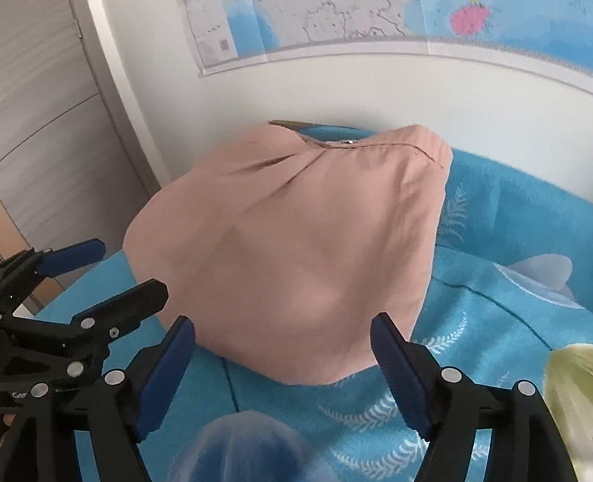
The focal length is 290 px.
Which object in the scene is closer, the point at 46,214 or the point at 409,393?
the point at 409,393

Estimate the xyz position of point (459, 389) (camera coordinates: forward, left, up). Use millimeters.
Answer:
(63, -46, -41)

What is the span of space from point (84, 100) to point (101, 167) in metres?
0.317

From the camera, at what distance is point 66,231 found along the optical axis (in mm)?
983

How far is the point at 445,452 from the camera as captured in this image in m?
0.044

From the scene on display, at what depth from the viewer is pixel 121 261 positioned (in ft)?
1.126

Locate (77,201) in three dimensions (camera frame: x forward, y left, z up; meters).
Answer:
(0.975, 0.953, 0.180)

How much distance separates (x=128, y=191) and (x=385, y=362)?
1.339 meters

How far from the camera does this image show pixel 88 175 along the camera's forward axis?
974 millimetres

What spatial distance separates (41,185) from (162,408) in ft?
4.297

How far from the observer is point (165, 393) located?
75 millimetres

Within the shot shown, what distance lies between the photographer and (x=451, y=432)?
49mm

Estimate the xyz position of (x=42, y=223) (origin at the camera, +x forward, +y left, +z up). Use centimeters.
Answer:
(88.3, 110.7, 8.5)

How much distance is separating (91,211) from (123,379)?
131.9 cm

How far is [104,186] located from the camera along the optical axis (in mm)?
1046

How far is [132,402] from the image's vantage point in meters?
0.060

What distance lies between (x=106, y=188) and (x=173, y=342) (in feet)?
4.204

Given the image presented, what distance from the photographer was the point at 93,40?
727 millimetres

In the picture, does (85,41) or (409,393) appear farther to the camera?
(85,41)
